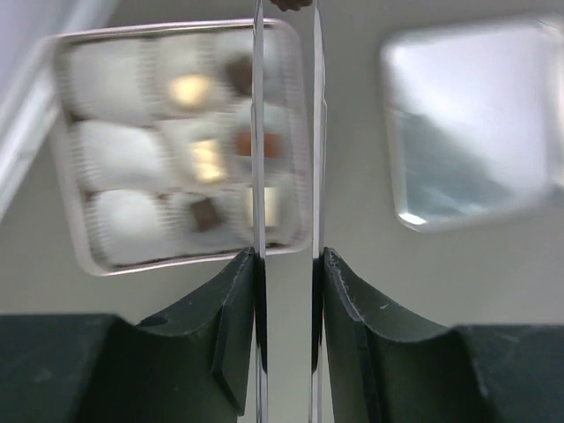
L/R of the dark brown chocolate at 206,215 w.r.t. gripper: left
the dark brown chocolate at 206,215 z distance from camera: 31.1 cm
